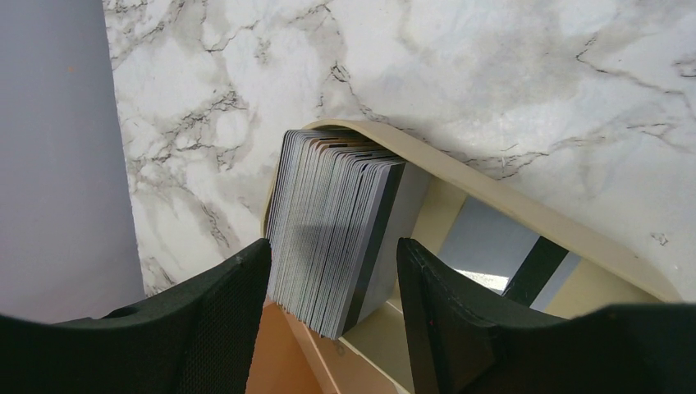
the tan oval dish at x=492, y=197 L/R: Right.
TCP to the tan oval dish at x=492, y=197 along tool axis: 8 millimeters.
